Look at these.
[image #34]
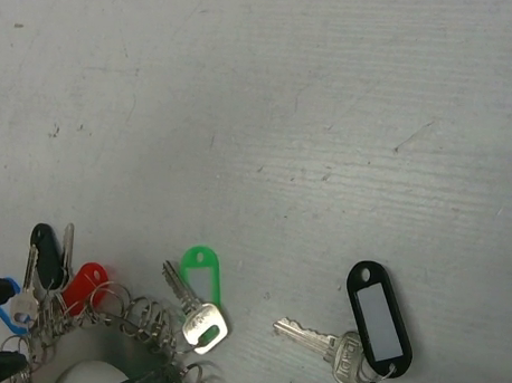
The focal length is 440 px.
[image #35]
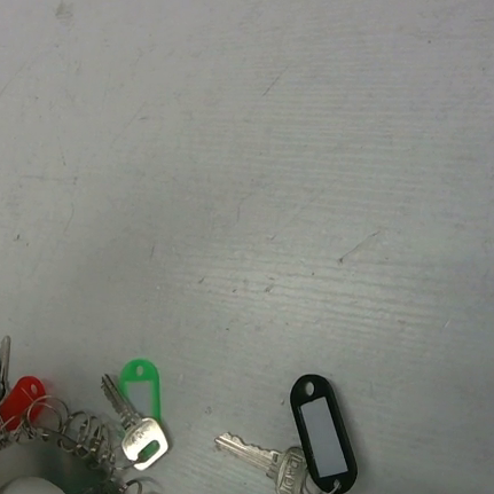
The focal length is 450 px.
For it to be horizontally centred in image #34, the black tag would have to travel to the left.
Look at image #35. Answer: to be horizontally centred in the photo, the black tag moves left.
